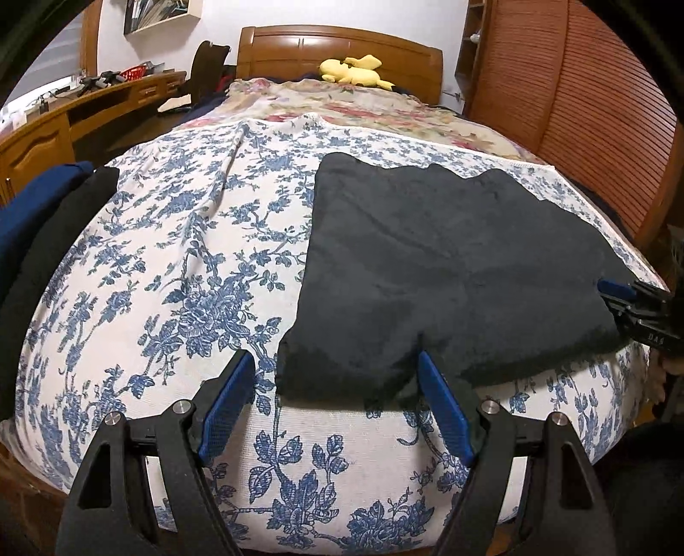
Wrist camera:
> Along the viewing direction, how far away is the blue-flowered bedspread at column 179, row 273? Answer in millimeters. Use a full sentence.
In camera coordinates, the blue-flowered bedspread at column 179, row 273 has a depth of 159 mm.
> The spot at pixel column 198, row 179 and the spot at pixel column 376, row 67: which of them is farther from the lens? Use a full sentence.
Given the spot at pixel column 198, row 179 and the spot at pixel column 376, row 67, the farther one from the lens is the spot at pixel column 376, row 67.
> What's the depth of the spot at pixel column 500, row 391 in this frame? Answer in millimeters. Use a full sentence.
The distance from the camera to the spot at pixel column 500, row 391 is 132 mm.
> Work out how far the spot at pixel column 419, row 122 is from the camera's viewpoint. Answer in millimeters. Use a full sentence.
From the lens, the spot at pixel column 419, row 122 is about 825 mm away.
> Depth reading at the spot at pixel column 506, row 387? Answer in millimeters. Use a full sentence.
The spot at pixel column 506, row 387 sits 134 mm from the camera.
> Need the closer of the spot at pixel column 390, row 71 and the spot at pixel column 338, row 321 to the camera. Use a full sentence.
For the spot at pixel column 390, row 71 versus the spot at pixel column 338, row 321, closer to the camera is the spot at pixel column 338, row 321.
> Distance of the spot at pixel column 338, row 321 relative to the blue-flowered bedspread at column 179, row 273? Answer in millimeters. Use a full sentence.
A string stretched from the blue-flowered bedspread at column 179, row 273 to the spot at pixel column 338, row 321 would measure 117 mm.
